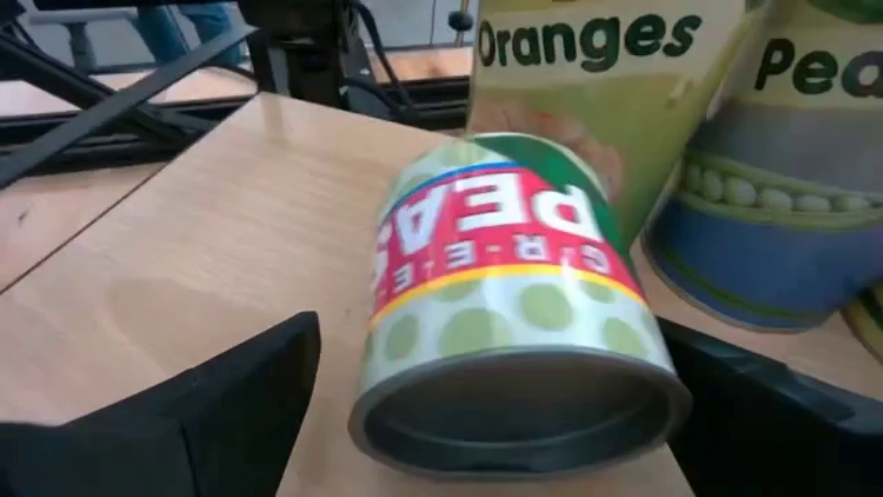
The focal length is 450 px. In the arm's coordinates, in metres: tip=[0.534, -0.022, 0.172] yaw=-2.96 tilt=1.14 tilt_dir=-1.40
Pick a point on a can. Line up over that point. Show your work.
Can: at (522, 387)
Where the gripper would land: (481, 327)
Error right in the image ≈ 0.007 m
Error up in the image ≈ -0.020 m
Image right, in the arm's axes = (cos(yaw), sin(yaw)) = (cos(-2.96), sin(-2.96)) = (-0.984, -0.181)
Image up, in the arm's axes = (-sin(yaw), cos(yaw)) = (0.181, -0.984)
Move = error right * image right + error up * image up = 0.007 * (-0.984, -0.181) + (-0.020) * (0.181, -0.984) = (-0.011, 0.018) m
Target = tip + move = (0.534, -0.022) + (-0.011, 0.018) = (0.523, -0.004) m
Distance to move = sqrt((-0.011)^2 + 0.018^2) = 0.021 m
Lined up already (within 0.02 m)? 0.021 >= 0.02, so no
